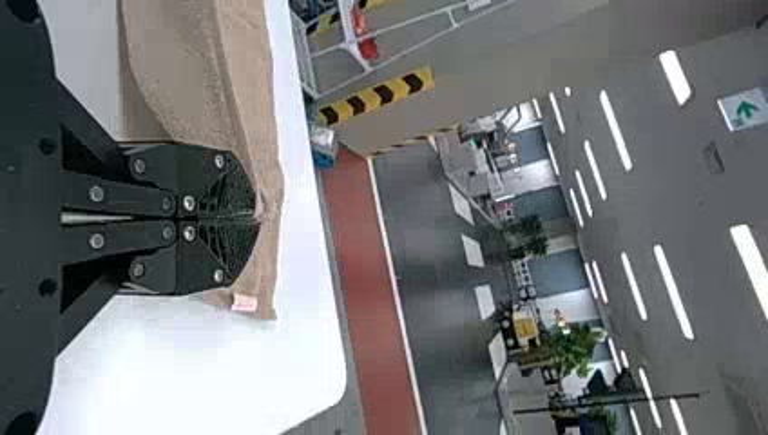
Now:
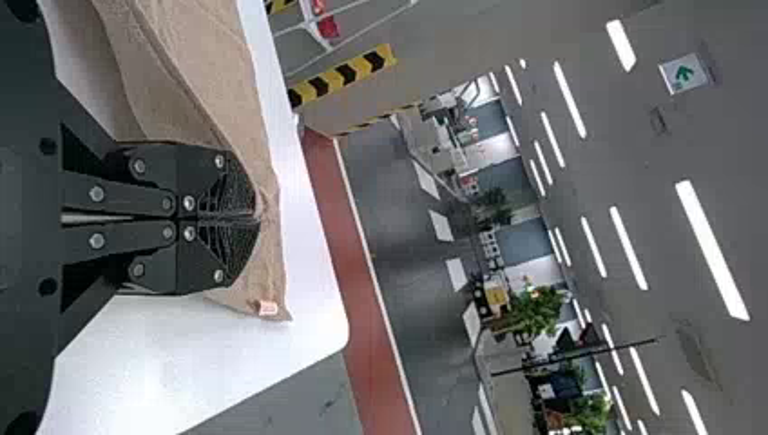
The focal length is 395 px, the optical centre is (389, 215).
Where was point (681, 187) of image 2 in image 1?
[738, 232]
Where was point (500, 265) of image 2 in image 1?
[532, 295]
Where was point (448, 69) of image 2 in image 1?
[488, 94]
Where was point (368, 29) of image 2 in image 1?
[409, 51]
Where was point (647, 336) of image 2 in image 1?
[691, 389]
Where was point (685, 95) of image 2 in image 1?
[746, 132]
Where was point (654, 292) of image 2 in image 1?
[701, 341]
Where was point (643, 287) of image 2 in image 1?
[689, 334]
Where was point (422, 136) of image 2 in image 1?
[459, 159]
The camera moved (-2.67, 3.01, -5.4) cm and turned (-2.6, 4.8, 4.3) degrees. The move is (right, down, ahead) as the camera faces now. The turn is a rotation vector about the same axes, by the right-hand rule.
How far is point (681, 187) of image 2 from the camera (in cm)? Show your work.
Match in image 1: (738, 232)
Lens distortion: small
Without the rotation = (738, 232) rotated by (2.6, -4.8, -4.3) degrees = (683, 190)
Parallax in y = 190 - 187 = 3 px, too small to triangulate
Estimated depth ≈ 351.9 cm
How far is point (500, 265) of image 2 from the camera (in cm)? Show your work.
Match in image 1: (532, 295)
Lens distortion: small
Without the rotation = (532, 295) rotated by (2.6, -4.8, -4.3) degrees = (499, 265)
Parallax in x = 499 - 500 = -1 px, too small to triangulate
Estimated depth ≈ 1212.2 cm
